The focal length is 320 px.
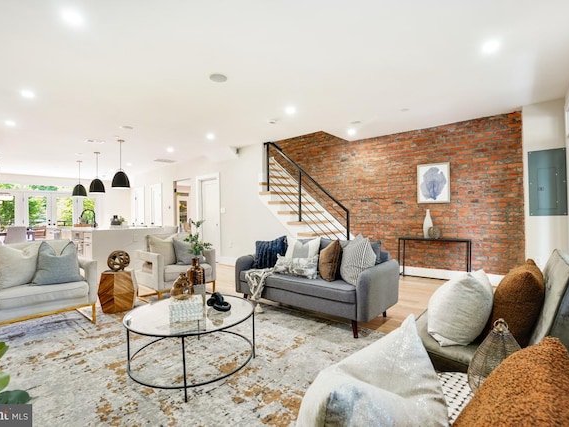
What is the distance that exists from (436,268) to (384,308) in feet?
8.98

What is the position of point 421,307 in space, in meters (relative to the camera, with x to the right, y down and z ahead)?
(1.66, 1.14, 3.90)

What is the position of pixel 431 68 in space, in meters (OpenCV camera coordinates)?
(1.47, -1.45, 3.23)

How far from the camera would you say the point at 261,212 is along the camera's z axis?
6.50 metres

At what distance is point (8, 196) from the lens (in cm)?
1016

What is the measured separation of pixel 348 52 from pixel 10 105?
4.25 m

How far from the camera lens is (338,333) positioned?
10.0 feet

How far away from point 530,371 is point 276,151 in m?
6.94

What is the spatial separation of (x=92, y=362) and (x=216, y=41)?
2774 mm

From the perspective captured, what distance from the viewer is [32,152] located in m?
6.97

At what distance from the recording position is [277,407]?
1924mm

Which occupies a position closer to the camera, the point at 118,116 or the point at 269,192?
the point at 118,116

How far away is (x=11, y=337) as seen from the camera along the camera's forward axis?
10.0ft

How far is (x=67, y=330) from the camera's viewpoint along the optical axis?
3215 mm

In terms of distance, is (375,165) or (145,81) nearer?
(145,81)

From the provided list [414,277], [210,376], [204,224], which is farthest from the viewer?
[204,224]

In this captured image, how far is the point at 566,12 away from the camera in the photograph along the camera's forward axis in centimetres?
238

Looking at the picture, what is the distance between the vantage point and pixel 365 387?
0.62 m

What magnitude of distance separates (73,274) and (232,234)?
3858 mm

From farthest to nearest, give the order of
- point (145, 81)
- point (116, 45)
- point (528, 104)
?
point (528, 104) > point (145, 81) > point (116, 45)

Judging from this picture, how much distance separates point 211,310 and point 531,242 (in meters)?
4.22

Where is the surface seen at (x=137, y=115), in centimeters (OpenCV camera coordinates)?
(-210, -140, 459)

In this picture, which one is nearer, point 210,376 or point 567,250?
point 210,376
